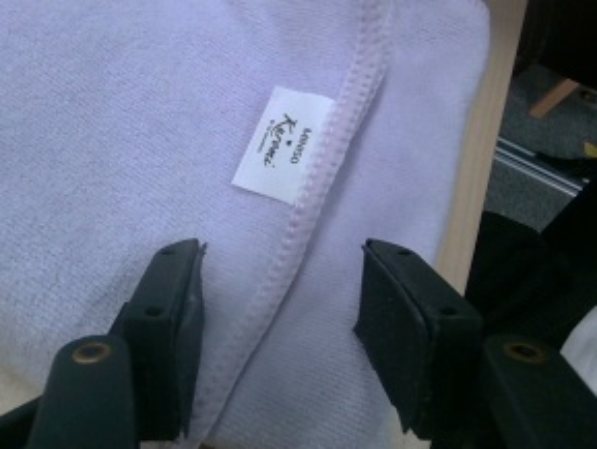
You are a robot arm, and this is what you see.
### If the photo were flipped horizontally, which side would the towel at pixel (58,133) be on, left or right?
Right

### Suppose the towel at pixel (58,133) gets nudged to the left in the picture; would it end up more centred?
No

